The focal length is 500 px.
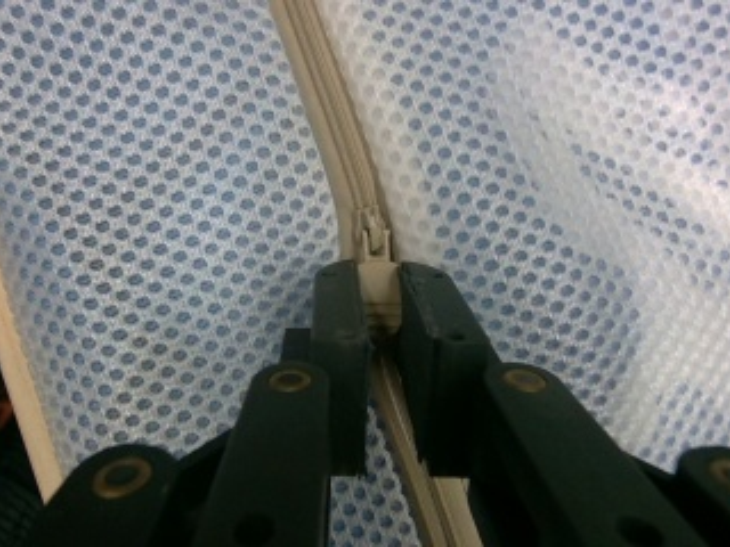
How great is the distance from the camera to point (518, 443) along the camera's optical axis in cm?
5.7

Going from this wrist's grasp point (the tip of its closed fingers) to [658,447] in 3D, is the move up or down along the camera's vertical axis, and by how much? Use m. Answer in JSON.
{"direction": "down", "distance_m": 0.029}

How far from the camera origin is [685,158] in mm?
126

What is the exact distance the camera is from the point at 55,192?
0.09 m

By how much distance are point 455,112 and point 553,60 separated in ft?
0.10

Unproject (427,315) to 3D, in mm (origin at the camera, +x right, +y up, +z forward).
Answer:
(9, -6, 77)

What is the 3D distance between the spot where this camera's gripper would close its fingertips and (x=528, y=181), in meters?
0.05

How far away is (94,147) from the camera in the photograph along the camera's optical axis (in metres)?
0.09

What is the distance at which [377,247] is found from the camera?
3.73 inches

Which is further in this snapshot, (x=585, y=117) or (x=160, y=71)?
(x=585, y=117)

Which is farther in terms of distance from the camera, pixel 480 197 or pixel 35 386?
pixel 480 197

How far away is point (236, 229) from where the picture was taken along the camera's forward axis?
9.1 centimetres

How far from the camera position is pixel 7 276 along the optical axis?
8.9 cm

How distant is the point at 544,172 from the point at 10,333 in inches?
4.80

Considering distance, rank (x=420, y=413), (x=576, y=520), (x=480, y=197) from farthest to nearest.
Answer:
(x=480, y=197) > (x=420, y=413) > (x=576, y=520)

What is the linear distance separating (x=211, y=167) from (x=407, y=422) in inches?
2.37

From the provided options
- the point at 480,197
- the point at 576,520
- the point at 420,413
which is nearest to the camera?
the point at 576,520

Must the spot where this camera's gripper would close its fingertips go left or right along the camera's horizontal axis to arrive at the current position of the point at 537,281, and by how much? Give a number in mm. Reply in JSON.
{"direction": "right", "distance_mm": 32}

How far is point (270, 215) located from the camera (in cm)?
9.3

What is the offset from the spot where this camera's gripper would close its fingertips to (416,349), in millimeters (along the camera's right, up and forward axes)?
(6, -6, -34)

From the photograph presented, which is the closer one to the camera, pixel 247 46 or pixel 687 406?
pixel 247 46

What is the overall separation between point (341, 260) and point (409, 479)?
4.3 cm

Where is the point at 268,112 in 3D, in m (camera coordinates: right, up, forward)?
(-0.019, 0.031, 0.093)

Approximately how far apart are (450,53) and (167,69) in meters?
0.06

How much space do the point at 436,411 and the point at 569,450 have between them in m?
0.02

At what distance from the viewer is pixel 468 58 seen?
11.9cm

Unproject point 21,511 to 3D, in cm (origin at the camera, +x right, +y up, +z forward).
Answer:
(-10.3, -7.1, 14.1)
